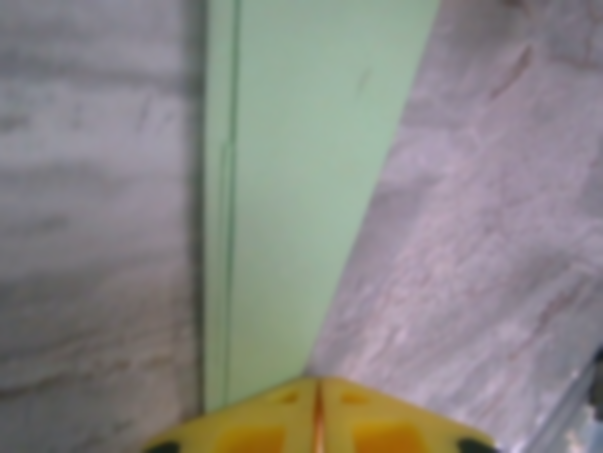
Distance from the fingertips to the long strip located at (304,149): 5.6 centimetres.
